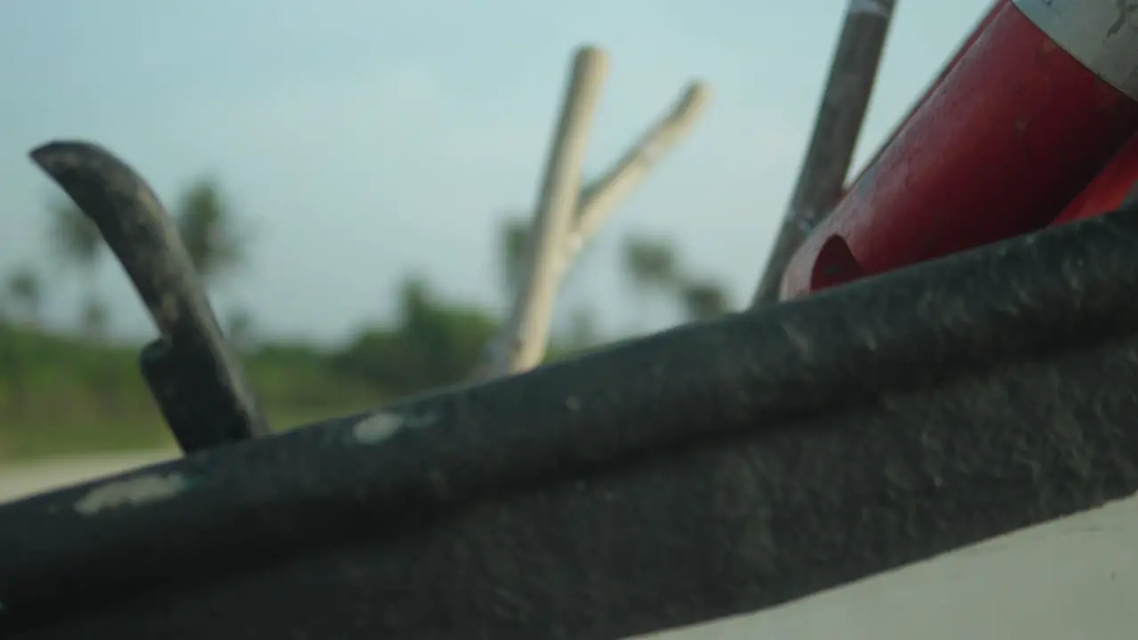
Input: Is the curved metal hook at (167, 296) out past 20 inches from the camera? Return JSON.
Output: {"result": true}
Input: What's the distance from my viewpoint to the spot at pixel (950, 471) (inches)? Return JSON.
Output: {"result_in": 38.9}
Input: How far off is the spot at pixel (364, 507) from whoever took this picture (inches)? Return JSON.
Output: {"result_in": 39.0}
Input: Along the viewing direction, how far away is the spot at pixel (368, 534) (inches)? Return JSON.
Output: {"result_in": 39.4}
Input: Is the spot at pixel (148, 251) out past 94 inches from the camera? Return JSON.
Output: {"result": false}
